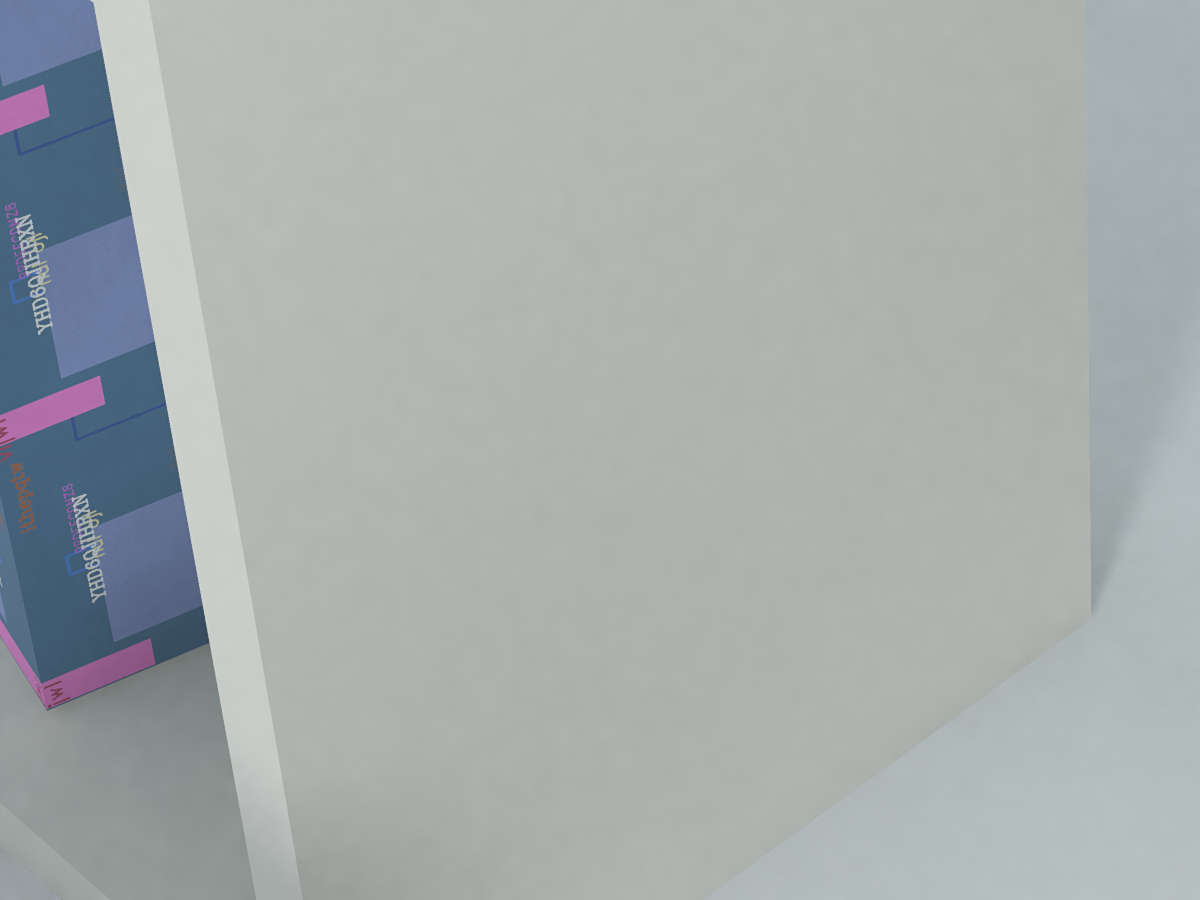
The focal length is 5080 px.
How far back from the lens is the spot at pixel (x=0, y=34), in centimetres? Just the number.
92.5
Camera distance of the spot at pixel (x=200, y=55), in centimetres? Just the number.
78.9
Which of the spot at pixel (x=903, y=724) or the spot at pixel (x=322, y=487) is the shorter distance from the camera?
spot at pixel (x=322, y=487)
